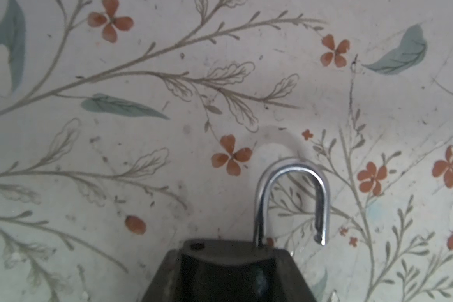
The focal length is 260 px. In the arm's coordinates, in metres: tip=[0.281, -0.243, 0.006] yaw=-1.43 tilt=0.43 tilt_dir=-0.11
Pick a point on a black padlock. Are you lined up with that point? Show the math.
Black padlock: pixel (227, 290)
Where the gripper would land: (225, 266)
Offset right in the picture ≈ -0.001 m
Offset up in the picture ≈ 0.001 m
Picture right, in the arm's axes = (cos(yaw), sin(yaw)) = (cos(-1.43), sin(-1.43)) = (0.140, -0.990)
Picture up, in the arm's axes = (-sin(yaw), cos(yaw)) = (0.990, 0.140)
Move = offset right × picture right + offset up × picture up = -0.001 × (0.140, -0.990) + 0.001 × (0.990, 0.140) = (0.001, 0.001) m
Goal = tip + move = (0.281, -0.243) + (0.001, 0.001) = (0.282, -0.242) m
Length of the move = √(0.001² + 0.001²) = 0.001 m
Lined up (within 0.02 m)? 0.001 < 0.02, so yes
